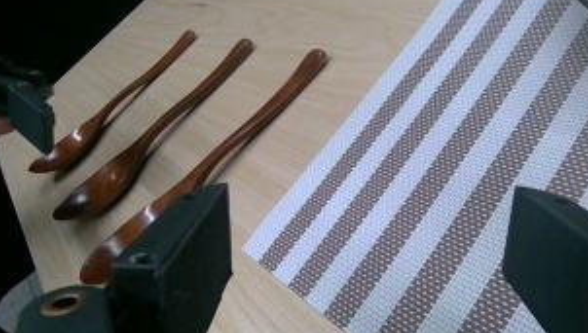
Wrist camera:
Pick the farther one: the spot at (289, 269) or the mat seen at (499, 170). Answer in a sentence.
Between the spot at (289, 269) and the mat seen at (499, 170), the one lying at greater depth is the spot at (289, 269).
